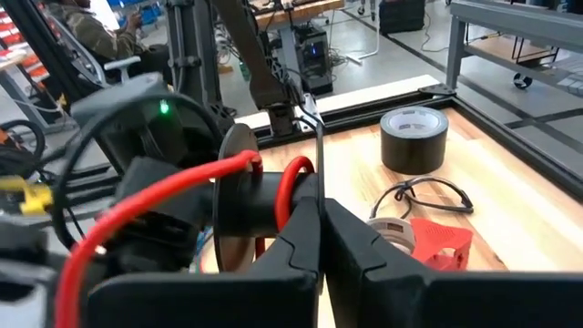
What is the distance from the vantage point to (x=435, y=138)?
0.452 meters

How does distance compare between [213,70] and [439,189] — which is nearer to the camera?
[213,70]

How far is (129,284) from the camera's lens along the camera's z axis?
34mm

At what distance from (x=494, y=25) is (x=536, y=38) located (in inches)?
10.40

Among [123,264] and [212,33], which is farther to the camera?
[212,33]

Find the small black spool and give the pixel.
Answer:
[239,205]

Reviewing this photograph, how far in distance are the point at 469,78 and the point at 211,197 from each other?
2688 millimetres

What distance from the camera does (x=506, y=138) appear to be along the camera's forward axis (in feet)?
1.630

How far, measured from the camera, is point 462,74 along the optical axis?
2.417m

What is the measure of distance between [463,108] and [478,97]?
181.6 centimetres

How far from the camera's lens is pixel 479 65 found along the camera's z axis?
8.181 ft

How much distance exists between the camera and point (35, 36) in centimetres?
48.1

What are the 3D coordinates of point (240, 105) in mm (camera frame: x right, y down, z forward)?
(-454, -517, 2688)

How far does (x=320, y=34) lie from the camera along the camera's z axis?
2506mm

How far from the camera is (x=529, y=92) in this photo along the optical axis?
1.997 m

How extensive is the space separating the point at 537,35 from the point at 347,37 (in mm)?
2909

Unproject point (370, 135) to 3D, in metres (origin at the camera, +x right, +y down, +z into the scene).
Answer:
(0.165, -0.055, 0.611)
